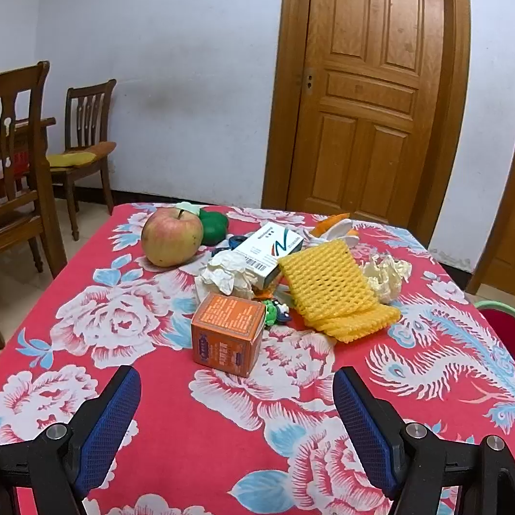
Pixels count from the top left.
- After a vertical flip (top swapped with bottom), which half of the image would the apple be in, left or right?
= left
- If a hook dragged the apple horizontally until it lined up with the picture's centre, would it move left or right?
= right
